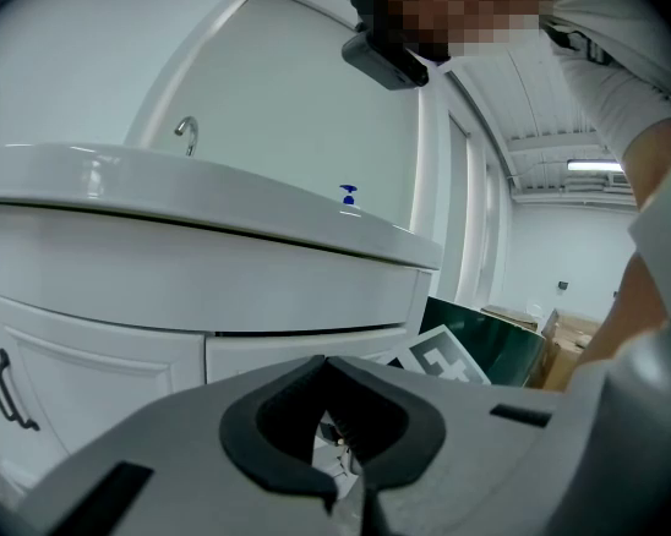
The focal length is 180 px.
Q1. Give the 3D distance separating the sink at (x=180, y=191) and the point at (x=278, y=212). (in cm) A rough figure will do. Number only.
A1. 8

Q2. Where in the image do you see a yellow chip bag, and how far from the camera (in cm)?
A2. Yellow chip bag not visible

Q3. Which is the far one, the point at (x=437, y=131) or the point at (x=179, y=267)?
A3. point at (x=437, y=131)

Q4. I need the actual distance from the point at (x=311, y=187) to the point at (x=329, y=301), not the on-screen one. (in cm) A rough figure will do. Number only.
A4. 78

